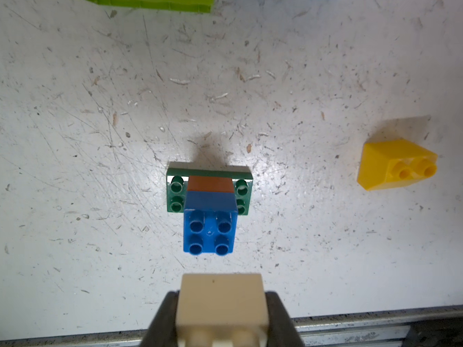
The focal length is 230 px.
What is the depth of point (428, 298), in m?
0.253
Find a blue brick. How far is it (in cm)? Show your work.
Position in the image: (210, 207)
Opposite edges: (184, 222), (236, 225)
Size in pixels = sqrt((236 - 184)**2 + (225 - 222)**2) = 52 px
Real size ~ 3.0 cm
Depth = focal length * real size / size in pixels = 230 * 3.0 / 52 = 13.3 cm
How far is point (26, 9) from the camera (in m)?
0.125
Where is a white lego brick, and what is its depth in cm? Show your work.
Position in the image: (222, 319)
Opposite edges: (176, 327), (267, 327)
Size in pixels = 267 - 176 = 91 px
Real size ~ 3.0 cm
Depth = focal length * real size / size in pixels = 230 * 3.0 / 91 = 7.6 cm
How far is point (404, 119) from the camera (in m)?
0.163
